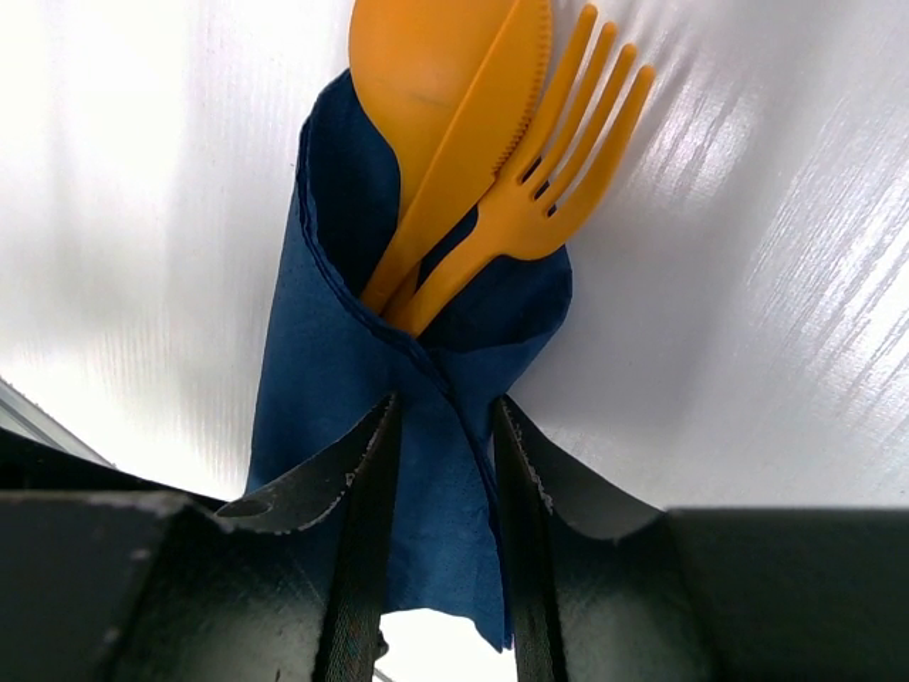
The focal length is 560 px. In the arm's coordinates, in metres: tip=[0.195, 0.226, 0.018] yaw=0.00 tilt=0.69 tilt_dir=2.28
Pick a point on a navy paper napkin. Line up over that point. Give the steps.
Navy paper napkin: pixel (335, 358)
Going straight down, the gripper lands at: (446, 407)
Error right in the image ≈ -0.031 m
Error up in the image ≈ 0.010 m
Image right, in the arm's axes = (cos(yaw), sin(yaw)) = (cos(0.00), sin(0.00)) = (1.000, 0.000)
Image up, in the arm's axes = (-sin(yaw), cos(yaw)) = (0.000, 1.000)
Move = error right × image right + error up × image up = -0.031 × (1.000, 0.000) + 0.010 × (0.000, 1.000) = (-0.031, 0.010) m
New position = tip + move = (0.195, 0.226) + (-0.031, 0.010) = (0.164, 0.236) m
Length of the move = √((-0.031)² + 0.010²) = 0.033 m
Lined up to begin with (within 0.02 m)? 0.033 ≥ 0.02, so no
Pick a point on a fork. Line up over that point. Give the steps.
Fork: pixel (521, 223)
Going straight down, the gripper lands at: (446, 407)
Error right in the image ≈ 0.018 m
Error up in the image ≈ 0.050 m
Image right, in the arm's axes = (cos(yaw), sin(yaw)) = (cos(0.00), sin(0.00)) = (1.000, 0.000)
Image up, in the arm's axes = (-sin(yaw), cos(yaw)) = (0.000, 1.000)
Move = error right × image right + error up × image up = 0.018 × (1.000, 0.000) + 0.050 × (0.000, 1.000) = (0.018, 0.050) m
New position = tip + move = (0.195, 0.226) + (0.018, 0.050) = (0.213, 0.276) m
Length of the move = √(0.018² + 0.050²) = 0.053 m
Lined up to begin with (within 0.02 m)? 0.053 ≥ 0.02, so no
